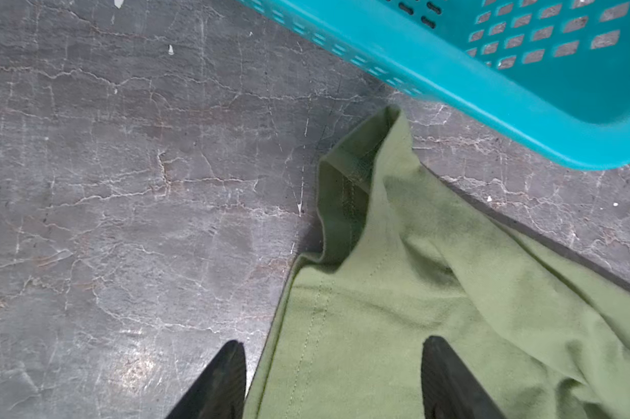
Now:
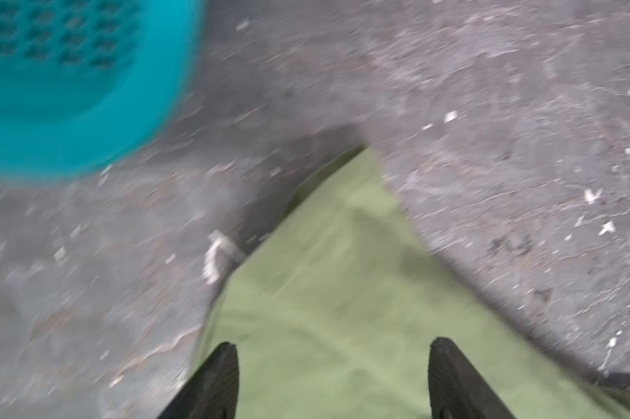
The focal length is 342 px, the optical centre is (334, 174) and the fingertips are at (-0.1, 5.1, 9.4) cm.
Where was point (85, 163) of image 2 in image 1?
[588, 163]
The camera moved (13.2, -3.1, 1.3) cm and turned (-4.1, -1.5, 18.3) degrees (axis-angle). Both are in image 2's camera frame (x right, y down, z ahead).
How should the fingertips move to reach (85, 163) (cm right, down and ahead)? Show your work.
Match in image 1: (588, 163)
Lens distortion: small
Corrected for the turn = (588, 163) rotated by (4.1, 1.5, -18.3) degrees = (585, 55)
Shift in x = 585 − 85 = 500 px
Pixels from centre = 585 − 334 = 251 px
Depth = (focal length × move right − pixels from centre × move ahead) / shift = (342 × 13.2 − 251 × 1.3) / 500 = (4514.4 − 326.3) / 500 = 4188.1 / 500 = 8.4 cm
Right of the camera = (x − centre x) × depth / focal length = (85 − 334) × 8.4 / 342 = -6.1 cm
Down from the camera = (y − centre y) × depth / focal length = (163 − 174) × 8.4 / 342 = -0.3 cm
Offset = (right, down, depth) − fingertips = (-6.1, -0.3, 8.4) − (-0.1, 5.1, 9.4) = (-6.0, -5.4, -1.0) cm
Would closing now pinch that exact spot? no
